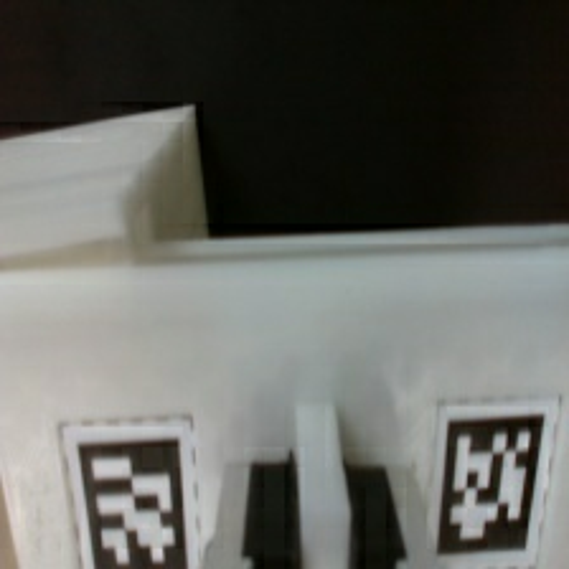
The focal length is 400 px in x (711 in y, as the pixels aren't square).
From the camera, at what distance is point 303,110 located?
4.80 inches

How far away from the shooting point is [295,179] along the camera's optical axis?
0.127m

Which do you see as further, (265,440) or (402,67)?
(402,67)

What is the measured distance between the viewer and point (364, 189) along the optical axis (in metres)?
0.127

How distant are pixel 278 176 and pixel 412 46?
4.5cm

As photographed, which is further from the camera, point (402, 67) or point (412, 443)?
point (402, 67)

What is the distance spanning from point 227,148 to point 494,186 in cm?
8.3

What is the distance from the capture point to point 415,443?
0.249 ft

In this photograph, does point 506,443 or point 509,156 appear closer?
point 506,443

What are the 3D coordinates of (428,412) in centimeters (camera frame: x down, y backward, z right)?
(1.4, -7.4, 2.6)

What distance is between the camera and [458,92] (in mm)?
120

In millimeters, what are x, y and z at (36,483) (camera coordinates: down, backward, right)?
(21, -75, -47)

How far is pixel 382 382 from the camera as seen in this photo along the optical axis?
73mm

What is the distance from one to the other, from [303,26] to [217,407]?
72 millimetres

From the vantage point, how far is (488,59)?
11.7 centimetres

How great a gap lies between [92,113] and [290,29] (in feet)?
0.205

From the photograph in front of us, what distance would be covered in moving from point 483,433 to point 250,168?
79 mm

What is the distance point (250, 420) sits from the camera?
0.242 feet

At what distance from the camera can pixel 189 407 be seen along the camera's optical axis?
73 mm

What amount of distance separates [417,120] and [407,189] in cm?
1.2

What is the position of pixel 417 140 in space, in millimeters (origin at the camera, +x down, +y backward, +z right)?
(-24, -123, 40)
